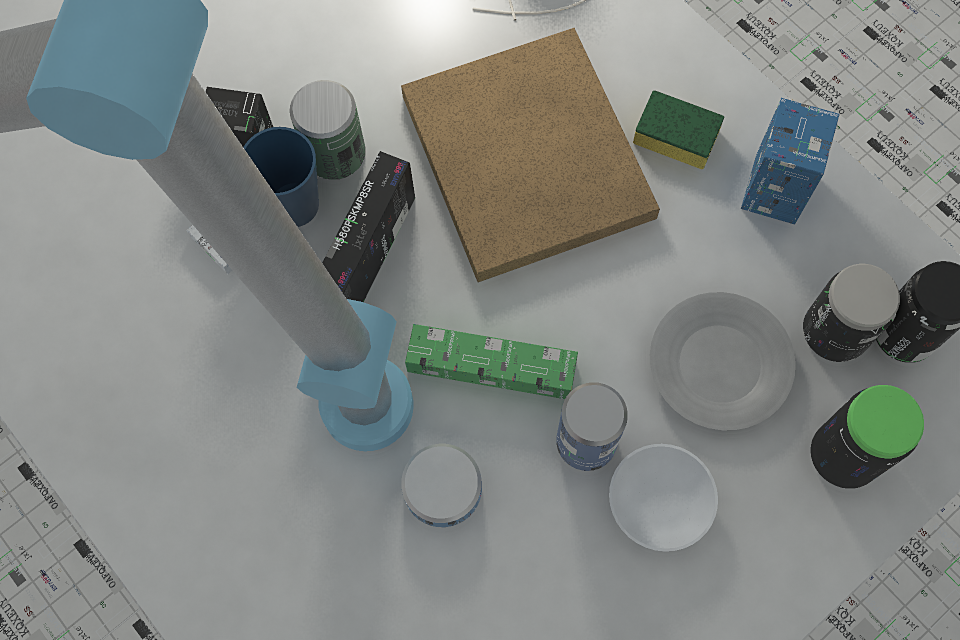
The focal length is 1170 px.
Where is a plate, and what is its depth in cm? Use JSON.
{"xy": [722, 361], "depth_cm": 130.9}
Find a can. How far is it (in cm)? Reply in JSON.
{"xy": [441, 485], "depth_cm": 123.5}
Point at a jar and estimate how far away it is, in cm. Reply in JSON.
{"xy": [867, 436], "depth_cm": 112.9}
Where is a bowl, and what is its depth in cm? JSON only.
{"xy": [663, 497], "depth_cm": 125.8}
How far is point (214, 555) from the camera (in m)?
1.25
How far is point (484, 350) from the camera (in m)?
1.28
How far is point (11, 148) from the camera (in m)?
1.42
